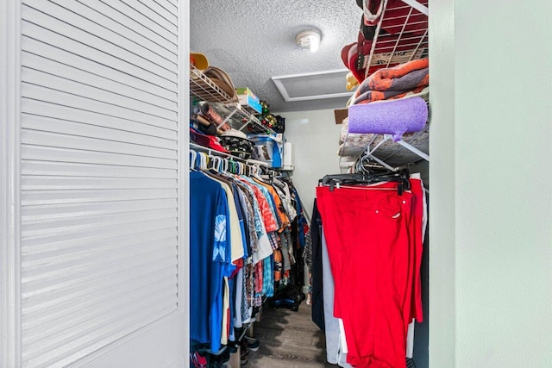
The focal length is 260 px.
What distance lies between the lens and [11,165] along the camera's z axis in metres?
0.47

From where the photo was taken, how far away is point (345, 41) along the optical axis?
5.55ft

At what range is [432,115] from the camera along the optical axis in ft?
2.10

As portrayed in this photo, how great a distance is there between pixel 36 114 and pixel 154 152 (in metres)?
0.29

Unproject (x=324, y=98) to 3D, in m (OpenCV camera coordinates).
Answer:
(0.51, -0.90, 2.77)

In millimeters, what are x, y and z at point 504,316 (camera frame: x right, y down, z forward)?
(411, 238, 474)

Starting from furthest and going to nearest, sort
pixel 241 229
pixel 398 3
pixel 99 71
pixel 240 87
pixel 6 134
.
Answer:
pixel 240 87 > pixel 241 229 > pixel 398 3 > pixel 99 71 > pixel 6 134

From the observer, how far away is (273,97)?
2.72m

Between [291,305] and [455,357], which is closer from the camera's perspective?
[455,357]

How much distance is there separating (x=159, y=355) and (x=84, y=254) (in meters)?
0.40

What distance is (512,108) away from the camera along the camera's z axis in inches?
18.4

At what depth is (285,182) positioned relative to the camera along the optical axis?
2967 mm

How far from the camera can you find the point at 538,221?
0.45 m

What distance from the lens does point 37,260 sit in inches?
20.0

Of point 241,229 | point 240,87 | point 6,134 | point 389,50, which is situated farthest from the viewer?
point 240,87

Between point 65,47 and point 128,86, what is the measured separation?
0.50ft

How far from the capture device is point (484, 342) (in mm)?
482

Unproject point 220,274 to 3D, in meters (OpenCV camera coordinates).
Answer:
(-0.28, 0.46, 1.35)

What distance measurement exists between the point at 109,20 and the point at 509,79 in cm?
86

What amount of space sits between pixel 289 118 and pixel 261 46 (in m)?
1.62

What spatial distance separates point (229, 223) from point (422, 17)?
1156mm

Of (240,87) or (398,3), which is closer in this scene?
(398,3)

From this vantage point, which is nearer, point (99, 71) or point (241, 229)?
point (99, 71)
